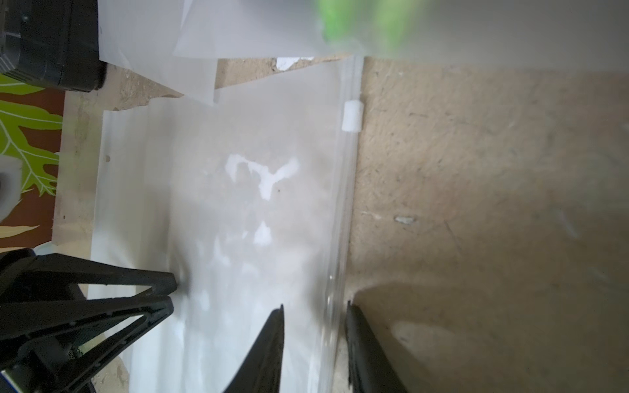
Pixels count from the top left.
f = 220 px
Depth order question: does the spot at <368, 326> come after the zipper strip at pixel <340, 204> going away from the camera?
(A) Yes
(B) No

B

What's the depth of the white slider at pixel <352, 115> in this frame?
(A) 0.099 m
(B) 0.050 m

A

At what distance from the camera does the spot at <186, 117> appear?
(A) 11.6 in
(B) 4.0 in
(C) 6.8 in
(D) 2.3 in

C

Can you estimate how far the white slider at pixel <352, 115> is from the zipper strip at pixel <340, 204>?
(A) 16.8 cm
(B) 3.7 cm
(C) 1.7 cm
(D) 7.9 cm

B

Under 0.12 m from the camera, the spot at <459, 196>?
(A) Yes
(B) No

A

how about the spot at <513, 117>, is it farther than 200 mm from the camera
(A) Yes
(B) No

B

